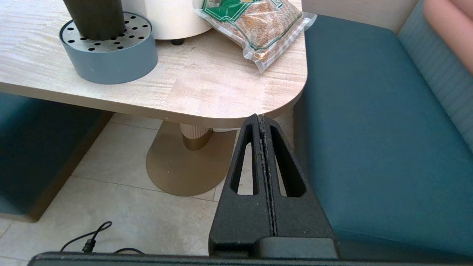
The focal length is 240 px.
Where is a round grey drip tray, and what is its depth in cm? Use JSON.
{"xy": [112, 61], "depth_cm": 31.0}
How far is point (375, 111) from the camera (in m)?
0.813
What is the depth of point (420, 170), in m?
0.675
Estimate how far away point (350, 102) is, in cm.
83.5
